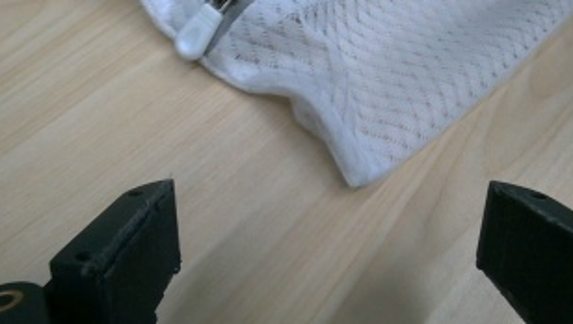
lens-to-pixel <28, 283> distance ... 0.062 metres.
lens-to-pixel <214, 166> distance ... 0.132 metres.
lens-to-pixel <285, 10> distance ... 0.141 metres.
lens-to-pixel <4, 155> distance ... 0.129 metres.
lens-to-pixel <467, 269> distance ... 0.121 metres.
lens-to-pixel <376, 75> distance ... 0.154 metres.
